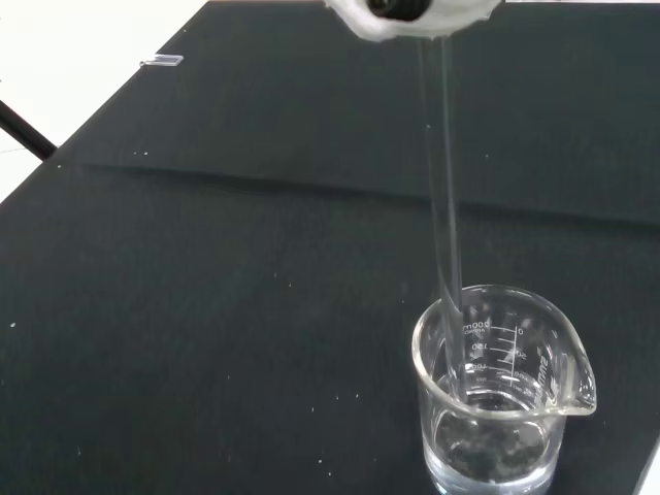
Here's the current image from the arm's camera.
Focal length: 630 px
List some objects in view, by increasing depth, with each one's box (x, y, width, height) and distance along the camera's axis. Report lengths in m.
- clear glass beaker: [412, 286, 184, 209]; 0.301 m
- small clear plastic piece: [140, 54, 44, 13]; 0.697 m

